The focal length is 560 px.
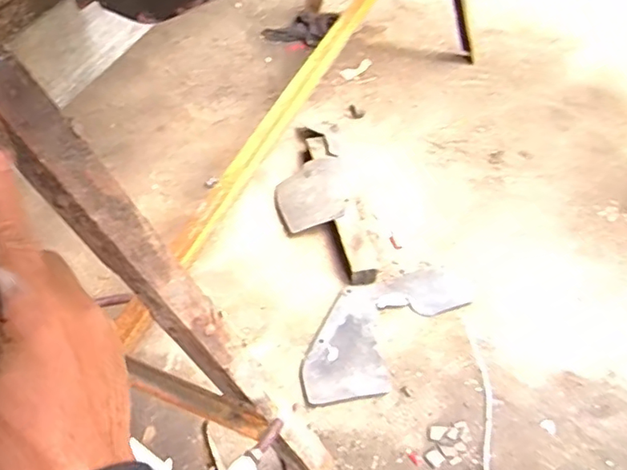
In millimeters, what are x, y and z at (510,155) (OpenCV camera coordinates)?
(399, -160, 1125)

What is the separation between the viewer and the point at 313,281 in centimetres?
93.1

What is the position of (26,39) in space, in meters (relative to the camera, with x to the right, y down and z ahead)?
(-0.199, -0.136, 0.386)

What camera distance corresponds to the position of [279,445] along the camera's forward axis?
0.66 m

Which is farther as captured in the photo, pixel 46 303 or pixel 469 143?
pixel 469 143

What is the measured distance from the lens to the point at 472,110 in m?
1.22

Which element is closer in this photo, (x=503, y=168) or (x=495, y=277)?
(x=495, y=277)

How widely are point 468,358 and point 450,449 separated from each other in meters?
0.14

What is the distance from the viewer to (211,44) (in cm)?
135.6

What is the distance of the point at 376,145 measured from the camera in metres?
1.13

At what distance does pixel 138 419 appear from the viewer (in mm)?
786

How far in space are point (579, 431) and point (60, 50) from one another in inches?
30.52

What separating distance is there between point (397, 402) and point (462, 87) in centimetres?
76.9

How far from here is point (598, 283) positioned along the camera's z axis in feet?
3.02

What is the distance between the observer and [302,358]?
2.771 feet

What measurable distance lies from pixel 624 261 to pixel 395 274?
0.39 metres

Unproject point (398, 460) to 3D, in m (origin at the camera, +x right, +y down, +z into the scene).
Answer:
(0.116, 0.306, 0.753)

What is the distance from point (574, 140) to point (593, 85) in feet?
0.71

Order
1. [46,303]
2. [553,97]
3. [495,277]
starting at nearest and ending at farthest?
[46,303] → [495,277] → [553,97]

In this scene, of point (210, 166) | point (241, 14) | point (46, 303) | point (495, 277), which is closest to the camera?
point (46, 303)

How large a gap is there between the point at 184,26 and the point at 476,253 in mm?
920

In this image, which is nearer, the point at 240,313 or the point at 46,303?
the point at 46,303

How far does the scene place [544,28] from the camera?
140.1 cm
